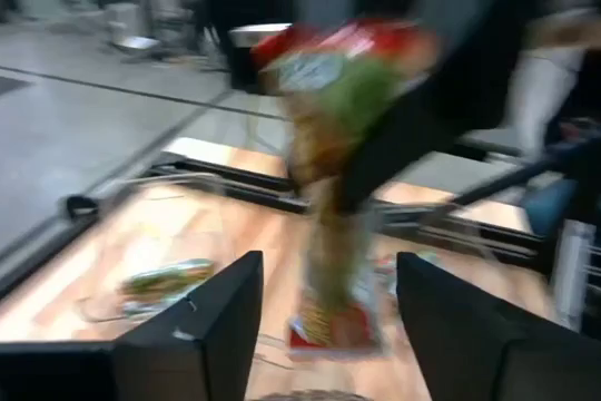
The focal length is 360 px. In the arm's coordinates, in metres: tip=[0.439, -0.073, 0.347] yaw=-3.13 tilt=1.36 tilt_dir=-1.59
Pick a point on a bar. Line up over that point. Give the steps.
Bar: pixel (326, 177)
Where the gripper would land: (330, 266)
Offset right in the picture ~ -0.005 m
Offset up in the picture ~ 0.006 m
Picture right, in the arm's axes = (cos(yaw), sin(yaw)) = (cos(-3.13), sin(-3.13)) = (-1.000, -0.012)
Picture up, in the arm's axes = (-sin(yaw), cos(yaw)) = (0.012, -1.000)
Move = offset right * picture right + offset up * picture up = -0.005 * (-1.000, -0.012) + 0.006 * (0.012, -1.000) = (0.005, -0.006) m
New position = tip + move = (0.439, -0.073) + (0.005, -0.006) = (0.444, -0.079) m
Distance to move = sqrt(0.005**2 + (-0.006)**2) = 0.008 m
Lined up before the move (within 0.02 m)? 0.008 < 0.02, so yes
